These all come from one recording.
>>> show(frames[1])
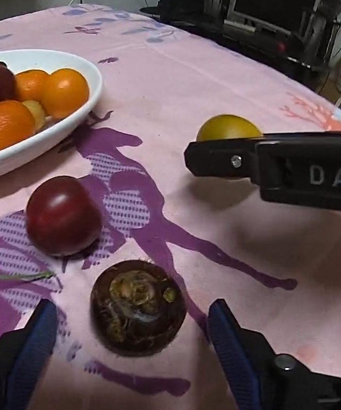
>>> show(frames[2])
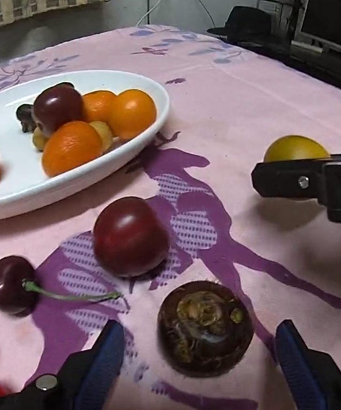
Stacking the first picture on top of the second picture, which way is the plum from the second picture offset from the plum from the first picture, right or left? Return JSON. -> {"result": "right"}
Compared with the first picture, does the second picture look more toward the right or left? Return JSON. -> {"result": "left"}
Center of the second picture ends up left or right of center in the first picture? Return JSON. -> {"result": "left"}
